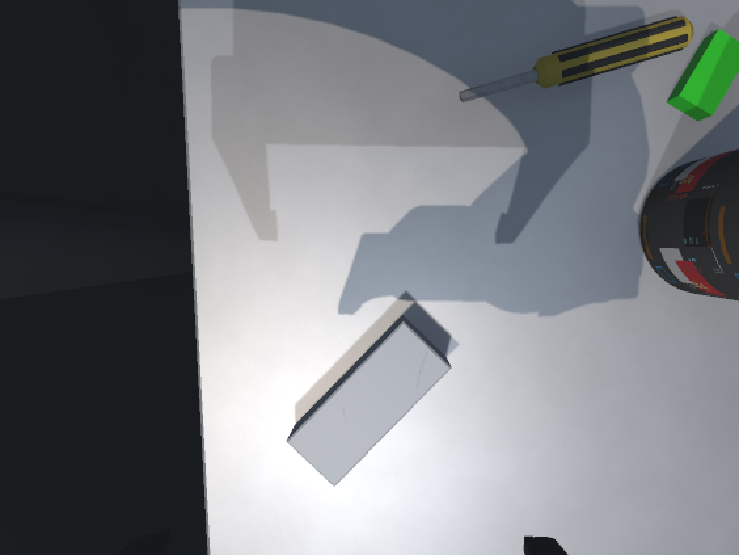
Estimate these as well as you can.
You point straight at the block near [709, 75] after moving 16.0 cm right and 14.4 cm up.
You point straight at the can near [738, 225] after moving 13.3 cm right and 7.5 cm up.
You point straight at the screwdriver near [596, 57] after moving 10.6 cm right and 15.2 cm up.
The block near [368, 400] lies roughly 11.7 cm from the fingertips.
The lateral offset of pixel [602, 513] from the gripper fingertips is 11.8 cm right.
